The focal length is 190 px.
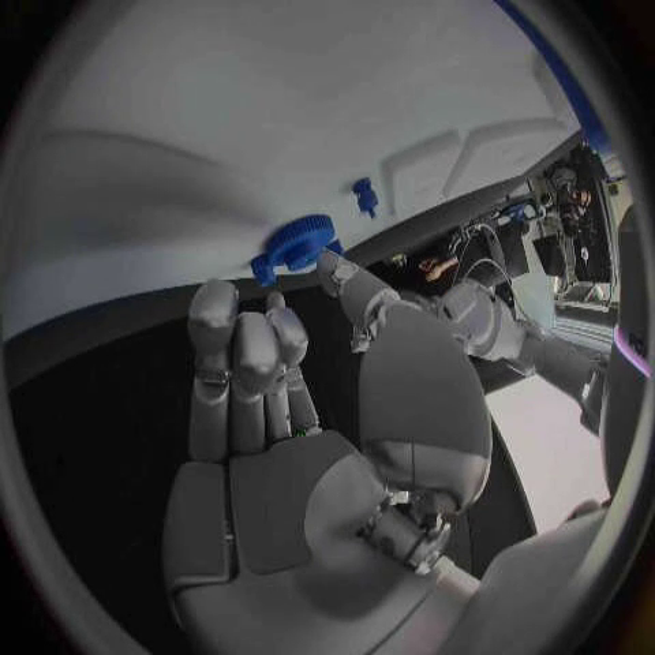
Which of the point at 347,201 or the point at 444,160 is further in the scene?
the point at 347,201

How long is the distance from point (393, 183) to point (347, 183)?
3.3 centimetres

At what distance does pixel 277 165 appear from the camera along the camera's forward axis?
7.0 centimetres

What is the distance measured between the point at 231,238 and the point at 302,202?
50 mm

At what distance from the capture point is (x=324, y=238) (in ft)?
0.469

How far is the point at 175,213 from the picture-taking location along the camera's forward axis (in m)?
0.061

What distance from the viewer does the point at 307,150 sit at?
0.068 meters

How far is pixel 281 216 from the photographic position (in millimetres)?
114

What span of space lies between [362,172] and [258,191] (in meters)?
0.065

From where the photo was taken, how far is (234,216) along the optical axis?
0.090 metres

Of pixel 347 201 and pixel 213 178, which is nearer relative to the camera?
pixel 213 178

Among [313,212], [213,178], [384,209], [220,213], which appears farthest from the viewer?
[384,209]

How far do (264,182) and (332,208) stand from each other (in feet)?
0.230

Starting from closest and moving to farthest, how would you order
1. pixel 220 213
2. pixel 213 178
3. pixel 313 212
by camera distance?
1. pixel 213 178
2. pixel 220 213
3. pixel 313 212

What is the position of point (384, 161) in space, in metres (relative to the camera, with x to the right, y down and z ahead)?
(0.038, -0.083, 0.094)

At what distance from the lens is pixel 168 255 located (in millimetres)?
84

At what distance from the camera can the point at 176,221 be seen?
6.6 cm

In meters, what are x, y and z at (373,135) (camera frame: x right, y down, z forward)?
(0.025, -0.075, 0.070)

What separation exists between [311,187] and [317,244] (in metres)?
0.048

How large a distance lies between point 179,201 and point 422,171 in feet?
0.467

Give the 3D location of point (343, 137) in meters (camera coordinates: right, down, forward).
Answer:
(0.009, -0.069, 0.067)

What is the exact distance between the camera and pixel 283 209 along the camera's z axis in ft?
0.354

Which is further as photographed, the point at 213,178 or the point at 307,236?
the point at 307,236
